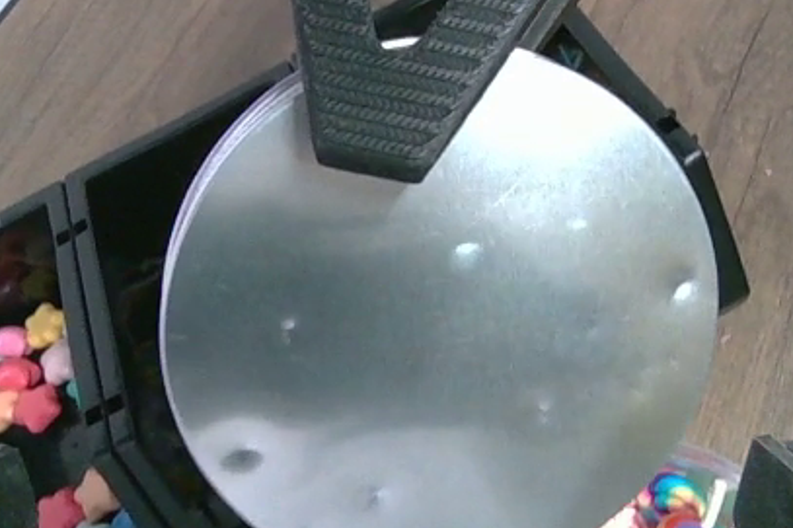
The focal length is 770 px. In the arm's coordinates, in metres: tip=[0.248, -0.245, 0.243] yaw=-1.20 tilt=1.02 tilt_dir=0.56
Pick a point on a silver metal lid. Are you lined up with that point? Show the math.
Silver metal lid: pixel (427, 377)
Spot straight below the gripper: (430, 523)
Offset right in the image ≈ 0.004 m
Offset up in the image ≈ 0.017 m
Image right, in the arm's axes = (cos(yaw), sin(yaw)) = (cos(-1.20), sin(-1.20)) = (0.362, -0.932)
Image up, in the arm's axes = (-sin(yaw), cos(yaw)) = (0.932, 0.362)
Move = offset right × image right + offset up × image up = 0.004 × (0.362, -0.932) + 0.017 × (0.932, 0.362) = (0.017, 0.002) m
Goal = tip + move = (0.248, -0.245) + (0.017, 0.002) = (0.265, -0.243) m
Length of the move = √(0.017² + 0.002²) = 0.017 m
Lined up (within 0.02 m)? 0.017 < 0.02, so yes
